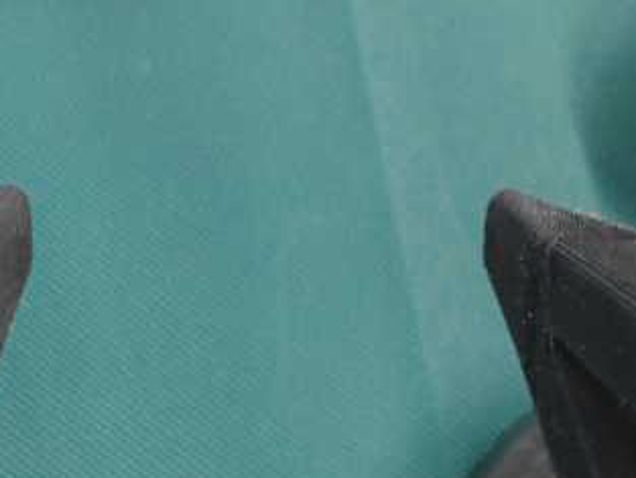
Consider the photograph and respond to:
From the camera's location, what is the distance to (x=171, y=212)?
0.257m

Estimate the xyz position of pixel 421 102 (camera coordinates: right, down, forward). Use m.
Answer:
(0.021, -0.027, 0.261)

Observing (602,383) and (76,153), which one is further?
(76,153)

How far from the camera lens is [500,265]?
171 mm

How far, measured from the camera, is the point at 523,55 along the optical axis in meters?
0.263

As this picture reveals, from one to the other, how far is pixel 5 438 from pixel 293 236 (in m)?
0.069

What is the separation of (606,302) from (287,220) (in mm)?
135

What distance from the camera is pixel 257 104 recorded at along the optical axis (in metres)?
0.260

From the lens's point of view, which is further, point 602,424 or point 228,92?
point 228,92

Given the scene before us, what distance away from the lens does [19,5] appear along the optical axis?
0.856ft

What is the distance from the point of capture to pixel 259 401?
25.4 cm

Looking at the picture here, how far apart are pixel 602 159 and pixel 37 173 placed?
0.113 metres

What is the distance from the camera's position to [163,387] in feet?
0.832

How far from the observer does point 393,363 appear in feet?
0.839

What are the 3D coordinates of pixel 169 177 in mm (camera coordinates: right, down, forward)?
(-30, -12, 258)

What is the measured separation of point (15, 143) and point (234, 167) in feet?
0.147

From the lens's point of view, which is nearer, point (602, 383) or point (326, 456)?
point (602, 383)

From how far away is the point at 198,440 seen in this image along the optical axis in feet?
0.830

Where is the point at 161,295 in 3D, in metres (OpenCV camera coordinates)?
(-0.031, 0.011, 0.256)

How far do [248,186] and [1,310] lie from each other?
0.111 meters

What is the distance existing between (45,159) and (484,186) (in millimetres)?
88
